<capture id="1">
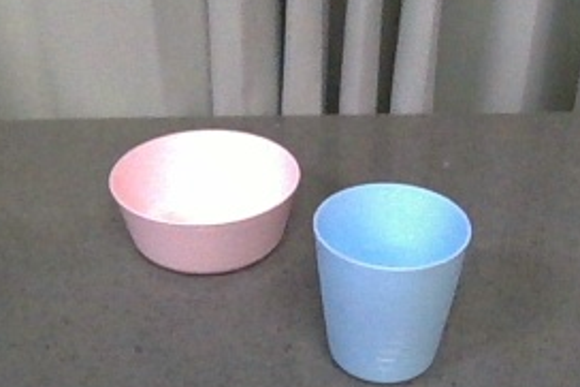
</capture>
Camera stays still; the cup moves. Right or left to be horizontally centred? left
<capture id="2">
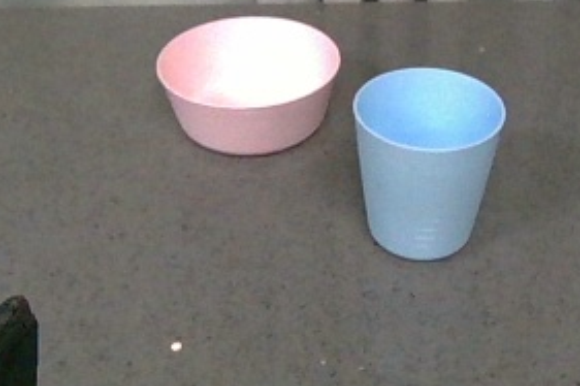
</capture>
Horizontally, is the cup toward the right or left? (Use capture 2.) right
